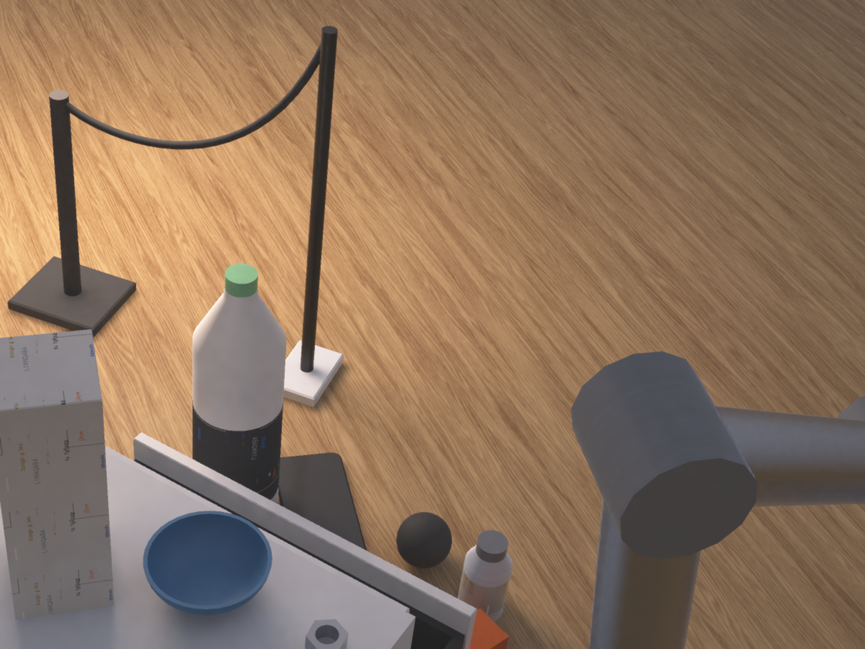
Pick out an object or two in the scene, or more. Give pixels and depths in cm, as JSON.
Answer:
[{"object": "bottle", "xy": [486, 574], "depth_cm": 133.9}, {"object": "box", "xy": [54, 474], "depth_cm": 88.5}]

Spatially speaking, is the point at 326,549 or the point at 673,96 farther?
the point at 673,96

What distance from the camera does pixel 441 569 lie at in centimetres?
143.2

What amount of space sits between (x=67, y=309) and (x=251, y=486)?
41.0 centimetres

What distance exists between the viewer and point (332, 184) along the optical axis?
1943 mm

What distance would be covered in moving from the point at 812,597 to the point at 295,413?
0.594 m

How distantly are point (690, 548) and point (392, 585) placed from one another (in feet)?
1.890

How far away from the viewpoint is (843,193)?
2069 mm

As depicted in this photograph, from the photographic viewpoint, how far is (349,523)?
1455 mm

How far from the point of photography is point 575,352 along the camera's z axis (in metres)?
1.721

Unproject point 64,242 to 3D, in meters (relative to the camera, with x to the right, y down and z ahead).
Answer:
(-0.428, -0.095, 1.626)

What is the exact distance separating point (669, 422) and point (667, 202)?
4.468 ft

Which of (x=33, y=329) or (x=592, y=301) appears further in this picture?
(x=592, y=301)

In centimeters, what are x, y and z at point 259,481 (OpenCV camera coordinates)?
(-17.2, 15.6, 139.0)

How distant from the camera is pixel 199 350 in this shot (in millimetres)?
1295

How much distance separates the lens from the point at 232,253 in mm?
1799

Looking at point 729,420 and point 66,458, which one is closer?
point 729,420

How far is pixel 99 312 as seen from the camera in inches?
65.31
